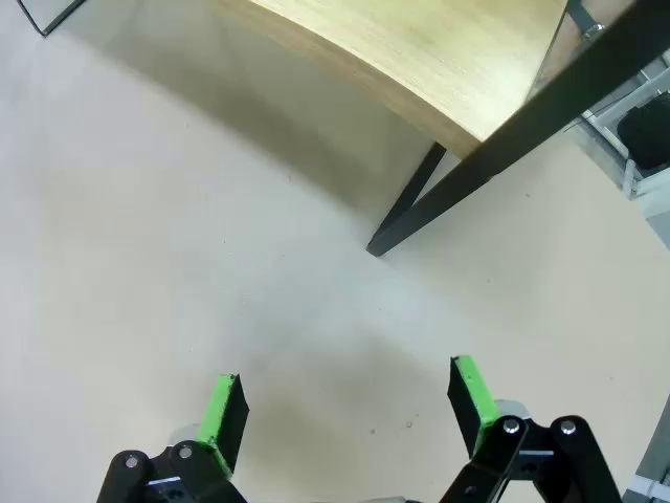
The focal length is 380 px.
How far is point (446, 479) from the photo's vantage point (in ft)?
0.793

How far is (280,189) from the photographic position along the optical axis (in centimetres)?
25.9

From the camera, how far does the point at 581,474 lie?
73 mm

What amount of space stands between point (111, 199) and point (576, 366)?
39.7cm

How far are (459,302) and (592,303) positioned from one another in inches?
5.48

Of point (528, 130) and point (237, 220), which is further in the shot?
point (237, 220)

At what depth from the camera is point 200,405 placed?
0.230m

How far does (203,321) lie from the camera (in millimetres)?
239

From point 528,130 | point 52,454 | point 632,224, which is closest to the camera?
point 528,130

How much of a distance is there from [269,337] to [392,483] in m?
0.138

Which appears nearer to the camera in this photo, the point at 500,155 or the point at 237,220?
the point at 500,155

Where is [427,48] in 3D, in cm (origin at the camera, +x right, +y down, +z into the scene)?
(2.9, -6.7, 10.5)

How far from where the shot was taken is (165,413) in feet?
0.740

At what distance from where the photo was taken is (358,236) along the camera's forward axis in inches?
10.29

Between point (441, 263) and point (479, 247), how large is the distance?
3.6 cm

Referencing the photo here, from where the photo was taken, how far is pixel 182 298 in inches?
9.43

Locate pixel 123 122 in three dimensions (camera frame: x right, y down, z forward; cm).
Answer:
(-16.8, -10.9, 25.2)

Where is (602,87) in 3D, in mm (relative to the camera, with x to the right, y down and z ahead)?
(84, -54, 89)

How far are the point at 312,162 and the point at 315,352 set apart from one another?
13.3 centimetres

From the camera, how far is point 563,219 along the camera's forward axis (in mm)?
288

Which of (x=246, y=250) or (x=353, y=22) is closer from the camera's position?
(x=353, y=22)

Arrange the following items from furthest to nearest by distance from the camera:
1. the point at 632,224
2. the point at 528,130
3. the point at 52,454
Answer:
the point at 632,224, the point at 52,454, the point at 528,130

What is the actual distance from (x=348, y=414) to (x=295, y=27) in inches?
8.91
